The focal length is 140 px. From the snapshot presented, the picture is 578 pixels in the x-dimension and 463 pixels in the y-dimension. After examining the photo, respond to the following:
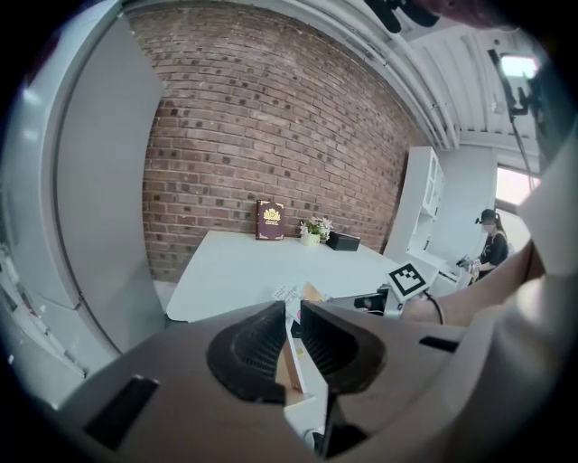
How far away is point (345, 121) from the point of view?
0.803 meters

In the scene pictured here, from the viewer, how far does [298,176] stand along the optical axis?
829mm

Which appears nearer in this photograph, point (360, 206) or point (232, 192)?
point (232, 192)

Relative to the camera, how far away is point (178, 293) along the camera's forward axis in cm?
27.6

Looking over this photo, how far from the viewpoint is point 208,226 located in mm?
723

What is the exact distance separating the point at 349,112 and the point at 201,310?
138.2cm

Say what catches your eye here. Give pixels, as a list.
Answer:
- person [491, 244]

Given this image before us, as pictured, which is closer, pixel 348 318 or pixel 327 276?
pixel 348 318

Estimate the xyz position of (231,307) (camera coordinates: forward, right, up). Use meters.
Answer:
(0.297, -0.142, -0.188)

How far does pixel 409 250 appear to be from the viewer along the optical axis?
3.980 feet

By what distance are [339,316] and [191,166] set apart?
0.852 m

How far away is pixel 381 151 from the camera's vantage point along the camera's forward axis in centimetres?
100.8

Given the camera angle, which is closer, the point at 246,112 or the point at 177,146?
the point at 177,146

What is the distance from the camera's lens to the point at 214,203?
0.700m

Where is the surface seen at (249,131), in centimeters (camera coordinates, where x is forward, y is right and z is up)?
(63.8, -21.9, 55.8)

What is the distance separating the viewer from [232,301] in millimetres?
316

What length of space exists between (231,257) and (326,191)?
29.98 inches

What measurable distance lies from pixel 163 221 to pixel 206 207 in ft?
0.905
